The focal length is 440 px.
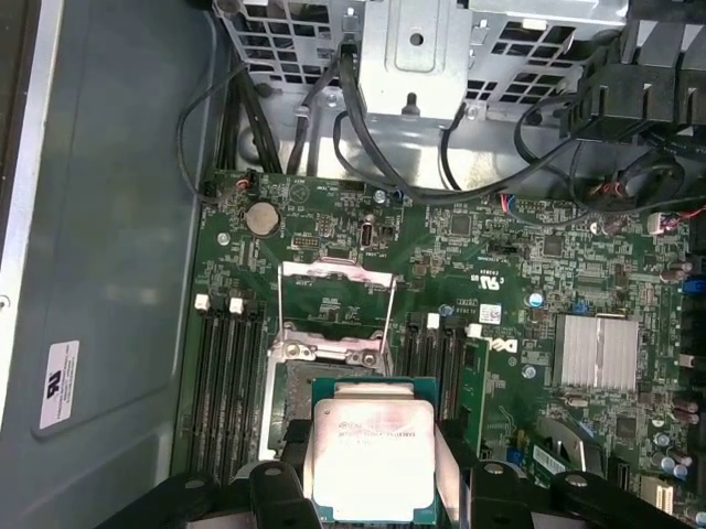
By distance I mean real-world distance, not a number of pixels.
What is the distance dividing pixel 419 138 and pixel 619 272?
5.94 inches

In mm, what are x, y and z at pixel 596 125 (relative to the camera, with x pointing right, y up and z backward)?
(119, 70, -209)

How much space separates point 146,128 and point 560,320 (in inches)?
9.79

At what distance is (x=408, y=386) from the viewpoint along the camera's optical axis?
160 millimetres

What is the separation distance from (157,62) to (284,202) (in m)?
0.102

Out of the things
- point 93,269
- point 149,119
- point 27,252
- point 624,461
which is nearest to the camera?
point 27,252

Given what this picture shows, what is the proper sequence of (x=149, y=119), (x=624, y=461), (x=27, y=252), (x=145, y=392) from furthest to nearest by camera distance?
(x=624, y=461) > (x=145, y=392) > (x=149, y=119) > (x=27, y=252)

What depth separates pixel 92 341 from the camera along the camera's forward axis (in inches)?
6.99

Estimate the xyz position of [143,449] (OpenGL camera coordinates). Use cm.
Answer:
(-11.2, -9.7, -23.5)

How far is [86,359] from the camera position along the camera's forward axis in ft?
0.573

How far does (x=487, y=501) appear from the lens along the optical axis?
0.095 m

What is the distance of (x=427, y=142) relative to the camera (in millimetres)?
289

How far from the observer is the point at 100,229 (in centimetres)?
17.4

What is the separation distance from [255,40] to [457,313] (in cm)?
19.6

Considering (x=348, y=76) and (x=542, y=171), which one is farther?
(x=542, y=171)

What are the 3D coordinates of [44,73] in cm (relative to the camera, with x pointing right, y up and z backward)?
(-9.0, 5.8, -12.7)

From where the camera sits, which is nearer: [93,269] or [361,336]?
[93,269]

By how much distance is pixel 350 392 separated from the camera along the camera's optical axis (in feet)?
0.523

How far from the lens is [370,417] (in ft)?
0.502

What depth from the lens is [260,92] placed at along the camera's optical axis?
29.3 cm

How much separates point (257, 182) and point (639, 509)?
242 millimetres

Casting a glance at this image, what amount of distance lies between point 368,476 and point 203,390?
14.8 cm

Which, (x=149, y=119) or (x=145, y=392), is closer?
(x=149, y=119)
